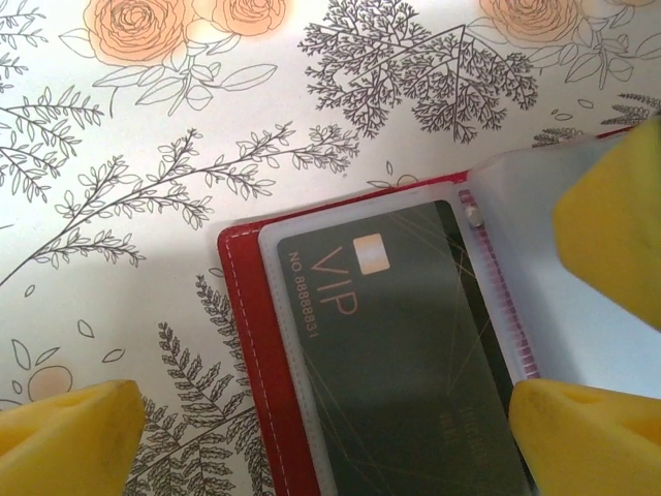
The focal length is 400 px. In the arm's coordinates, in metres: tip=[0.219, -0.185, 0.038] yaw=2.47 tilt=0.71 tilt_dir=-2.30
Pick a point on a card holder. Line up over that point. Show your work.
Card holder: pixel (243, 311)
Going straight down, the gripper lands at: (338, 390)
Offset right in the picture ≈ -0.027 m
Offset up in the picture ≈ 0.022 m
Picture right, in the arm's axes = (cos(yaw), sin(yaw)) = (cos(2.47), sin(2.47)) = (-0.783, 0.622)
Picture up, in the arm's axes = (-sin(yaw), cos(yaw)) = (-0.622, -0.783)
Move = offset right × picture right + offset up × picture up = -0.027 × (-0.783, 0.622) + 0.022 × (-0.622, -0.783) = (0.007, -0.034) m
Goal = tip + move = (0.219, -0.185) + (0.007, -0.034) = (0.226, -0.219) m
Distance to move = √(0.007² + (-0.034)²) = 0.035 m
Already lined up (within 0.02 m)? 0.035 ≥ 0.02, so no
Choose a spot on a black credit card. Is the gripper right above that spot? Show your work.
Black credit card: pixel (413, 342)
Going straight down, the gripper lands at: (338, 390)
Offset right in the picture ≈ 0.022 m
Offset up in the picture ≈ 0.012 m
Picture right, in the arm's axes = (cos(yaw), sin(yaw)) = (cos(2.47), sin(2.47)) = (-0.783, 0.622)
Picture up, in the arm's axes = (-sin(yaw), cos(yaw)) = (-0.622, -0.783)
Move = offset right × picture right + offset up × picture up = 0.022 × (-0.783, 0.622) + 0.012 × (-0.622, -0.783) = (-0.025, 0.004) m
Goal = tip + move = (0.219, -0.185) + (-0.025, 0.004) = (0.194, -0.181) m
Distance to move = √((-0.025)² + 0.004²) = 0.025 m
Lined up (within 0.02 m)? 0.025 ≥ 0.02, so no
